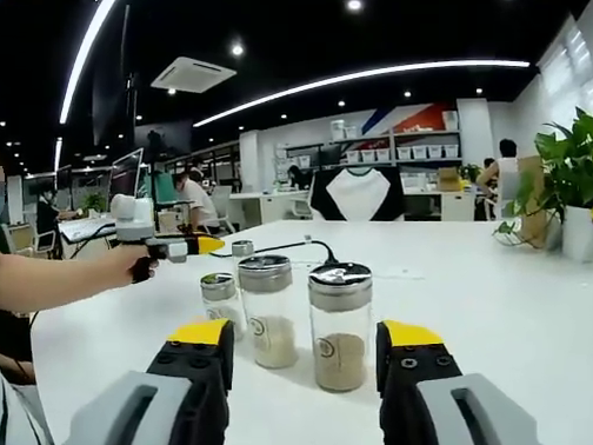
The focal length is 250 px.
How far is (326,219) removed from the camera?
1215 millimetres

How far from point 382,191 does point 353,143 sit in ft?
14.28

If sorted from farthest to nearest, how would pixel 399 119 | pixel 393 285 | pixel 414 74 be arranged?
pixel 399 119, pixel 414 74, pixel 393 285

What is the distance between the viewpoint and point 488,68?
276.6 centimetres

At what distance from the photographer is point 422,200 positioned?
3036 millimetres

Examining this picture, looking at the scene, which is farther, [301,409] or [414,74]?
[414,74]

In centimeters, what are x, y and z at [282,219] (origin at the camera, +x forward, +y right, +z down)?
(371.8, -20.3, -4.4)

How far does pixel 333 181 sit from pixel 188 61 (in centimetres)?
246.3

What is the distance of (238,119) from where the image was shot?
5426 mm

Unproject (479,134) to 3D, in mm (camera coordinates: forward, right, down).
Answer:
(3632, 3538, -1666)

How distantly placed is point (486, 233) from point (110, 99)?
1425 millimetres

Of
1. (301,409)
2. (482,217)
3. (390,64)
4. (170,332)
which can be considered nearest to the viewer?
(301,409)

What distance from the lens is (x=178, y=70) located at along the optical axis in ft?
7.96

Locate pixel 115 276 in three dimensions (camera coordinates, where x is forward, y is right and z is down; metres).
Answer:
(0.295, -0.271, 0.083)

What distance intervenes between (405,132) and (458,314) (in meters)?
4.99

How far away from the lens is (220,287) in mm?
281

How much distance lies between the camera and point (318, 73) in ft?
12.30

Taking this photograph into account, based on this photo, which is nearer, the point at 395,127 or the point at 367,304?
the point at 367,304

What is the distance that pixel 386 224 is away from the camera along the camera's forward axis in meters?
1.00

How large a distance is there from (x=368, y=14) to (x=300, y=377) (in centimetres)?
328.8

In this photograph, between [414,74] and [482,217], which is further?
[414,74]

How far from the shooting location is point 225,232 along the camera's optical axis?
2.70 meters

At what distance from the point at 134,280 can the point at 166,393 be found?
371mm
